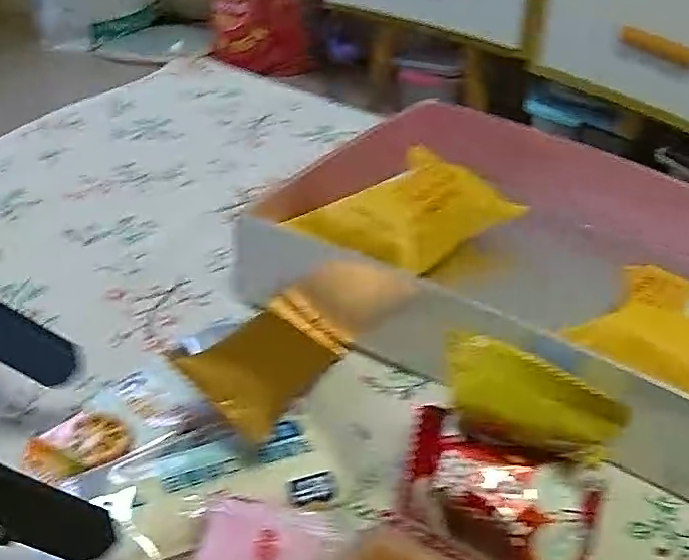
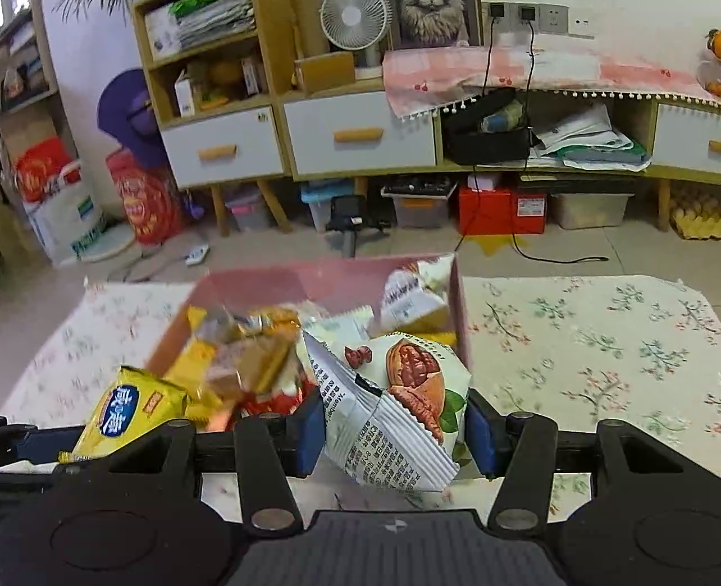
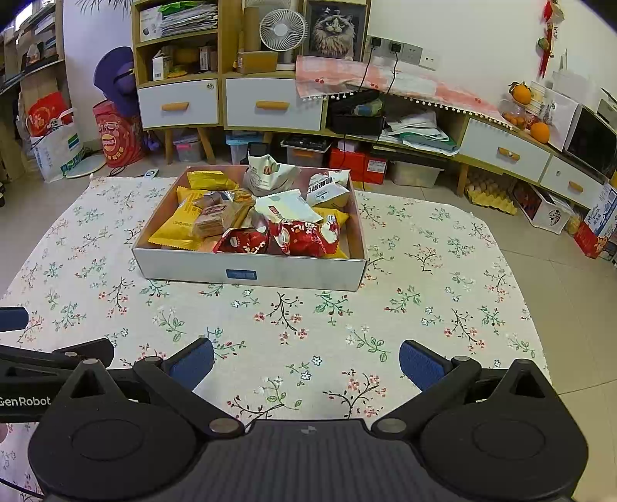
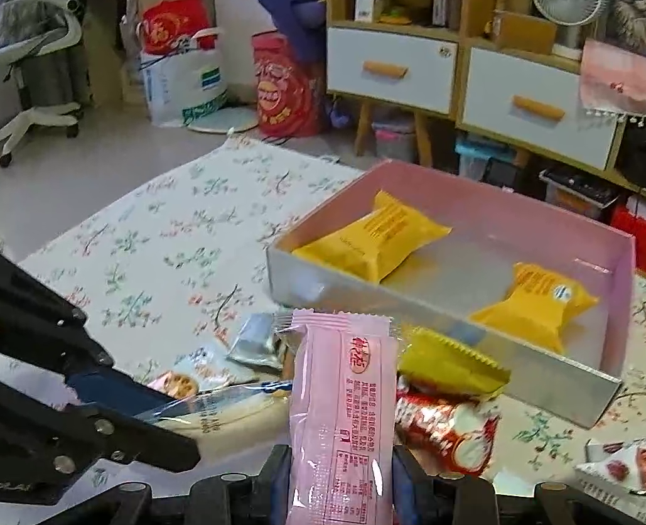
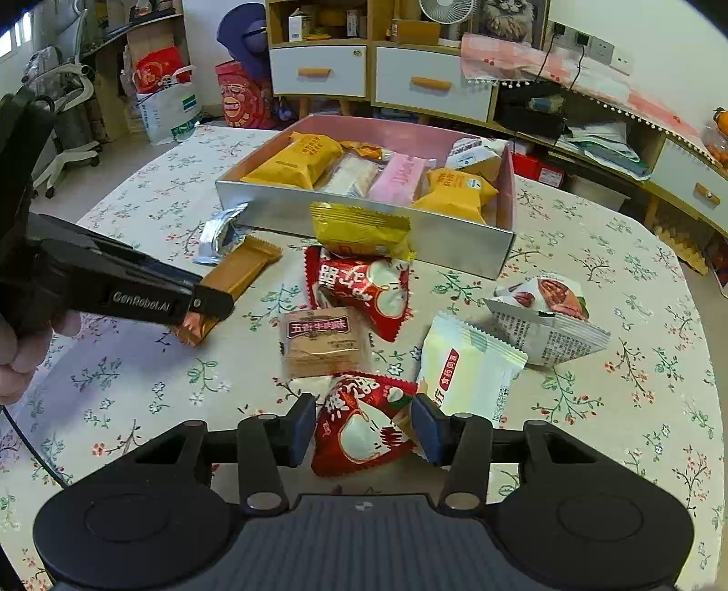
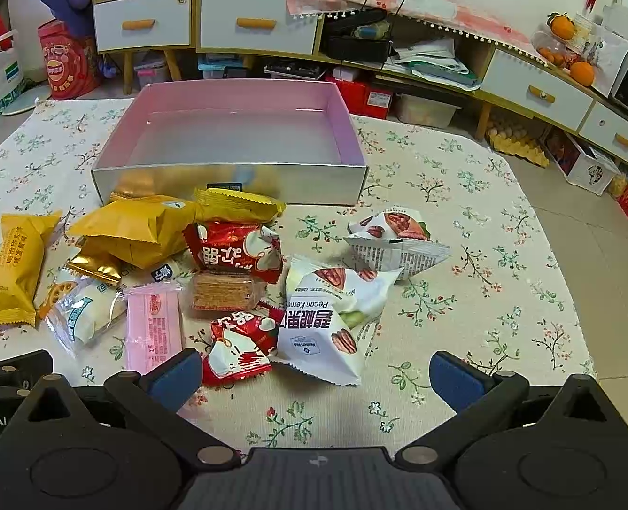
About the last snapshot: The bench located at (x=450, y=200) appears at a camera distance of 364 millimeters.
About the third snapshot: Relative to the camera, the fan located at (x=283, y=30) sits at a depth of 767 millimeters.
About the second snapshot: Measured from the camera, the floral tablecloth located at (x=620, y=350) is 290 millimeters away.
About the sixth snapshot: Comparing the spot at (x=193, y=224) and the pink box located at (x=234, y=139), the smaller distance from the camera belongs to the spot at (x=193, y=224).
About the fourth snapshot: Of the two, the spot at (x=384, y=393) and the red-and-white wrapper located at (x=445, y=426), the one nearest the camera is the spot at (x=384, y=393).
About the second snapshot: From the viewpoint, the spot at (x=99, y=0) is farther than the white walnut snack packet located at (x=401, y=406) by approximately 871 millimeters.
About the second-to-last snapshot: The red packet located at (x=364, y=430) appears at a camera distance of 122 millimeters.
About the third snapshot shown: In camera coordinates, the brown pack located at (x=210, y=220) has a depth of 287 millimeters.
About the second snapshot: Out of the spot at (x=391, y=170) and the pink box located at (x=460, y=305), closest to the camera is the pink box located at (x=460, y=305).
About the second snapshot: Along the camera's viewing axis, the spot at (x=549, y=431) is 83 millimeters out.
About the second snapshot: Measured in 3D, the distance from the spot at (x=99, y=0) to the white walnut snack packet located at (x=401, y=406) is 1682 millimeters.
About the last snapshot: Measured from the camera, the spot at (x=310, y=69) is 1001 millimeters away.
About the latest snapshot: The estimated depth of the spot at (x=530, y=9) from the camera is 888 millimeters.
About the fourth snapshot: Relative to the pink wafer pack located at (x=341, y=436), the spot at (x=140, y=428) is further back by 22 millimeters.
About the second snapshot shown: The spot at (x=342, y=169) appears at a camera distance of 1020 millimeters.
